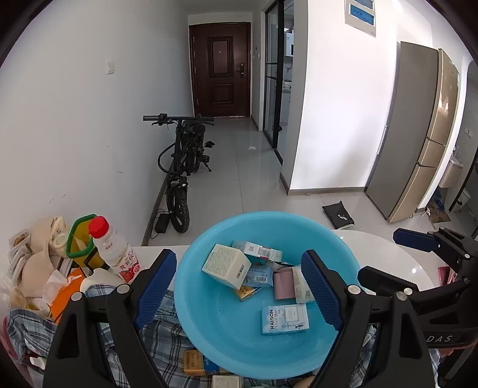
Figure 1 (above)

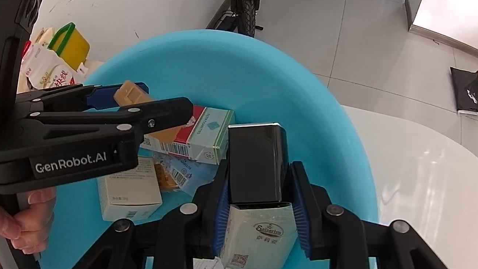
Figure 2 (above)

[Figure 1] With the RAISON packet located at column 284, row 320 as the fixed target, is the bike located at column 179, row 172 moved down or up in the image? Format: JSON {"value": "down"}
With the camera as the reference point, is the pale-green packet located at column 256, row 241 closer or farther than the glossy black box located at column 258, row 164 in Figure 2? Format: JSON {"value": "farther"}
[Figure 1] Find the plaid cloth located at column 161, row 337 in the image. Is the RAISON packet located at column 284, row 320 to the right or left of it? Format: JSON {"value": "right"}
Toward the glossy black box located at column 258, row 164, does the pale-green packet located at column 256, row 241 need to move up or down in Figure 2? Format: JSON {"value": "up"}
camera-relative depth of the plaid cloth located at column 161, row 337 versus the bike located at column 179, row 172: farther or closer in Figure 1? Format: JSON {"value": "closer"}
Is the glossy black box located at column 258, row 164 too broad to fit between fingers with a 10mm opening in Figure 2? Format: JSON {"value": true}
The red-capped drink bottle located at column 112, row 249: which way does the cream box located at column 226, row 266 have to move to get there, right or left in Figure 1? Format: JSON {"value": "left"}
